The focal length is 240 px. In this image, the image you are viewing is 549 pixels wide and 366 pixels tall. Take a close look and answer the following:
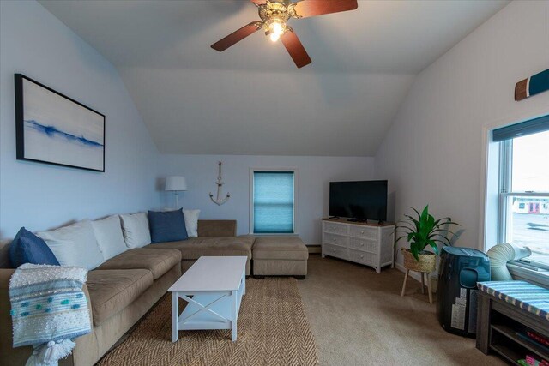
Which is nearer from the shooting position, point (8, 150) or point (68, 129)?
point (8, 150)

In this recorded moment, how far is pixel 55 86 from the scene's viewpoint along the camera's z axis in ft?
7.17

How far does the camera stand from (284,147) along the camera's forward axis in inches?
172

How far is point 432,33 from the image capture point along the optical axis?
2.35 metres

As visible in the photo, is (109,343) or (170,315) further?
(170,315)

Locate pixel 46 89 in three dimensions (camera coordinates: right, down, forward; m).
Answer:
(-1.97, -0.81, 2.05)

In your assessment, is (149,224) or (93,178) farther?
(149,224)

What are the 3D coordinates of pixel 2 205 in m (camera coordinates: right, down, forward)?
(-2.00, 0.16, 1.74)

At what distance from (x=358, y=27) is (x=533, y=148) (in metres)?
1.80

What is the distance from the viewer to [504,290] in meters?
1.65

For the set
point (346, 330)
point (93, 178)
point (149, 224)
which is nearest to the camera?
point (346, 330)

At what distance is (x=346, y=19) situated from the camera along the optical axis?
2.15 m

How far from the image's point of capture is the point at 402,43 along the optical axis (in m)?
2.51

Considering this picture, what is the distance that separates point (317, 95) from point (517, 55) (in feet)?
6.84

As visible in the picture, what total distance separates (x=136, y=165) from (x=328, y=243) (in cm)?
336

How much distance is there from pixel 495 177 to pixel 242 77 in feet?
9.92

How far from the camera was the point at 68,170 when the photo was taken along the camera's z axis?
2342 mm

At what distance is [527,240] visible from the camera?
195 cm

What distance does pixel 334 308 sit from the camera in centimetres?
241

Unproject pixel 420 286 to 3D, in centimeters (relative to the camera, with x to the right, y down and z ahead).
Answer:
(180, 128, 292)

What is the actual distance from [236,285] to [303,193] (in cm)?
287

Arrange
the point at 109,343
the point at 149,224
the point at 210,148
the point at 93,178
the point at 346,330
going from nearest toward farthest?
1. the point at 109,343
2. the point at 346,330
3. the point at 93,178
4. the point at 149,224
5. the point at 210,148

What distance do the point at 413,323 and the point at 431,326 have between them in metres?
0.14
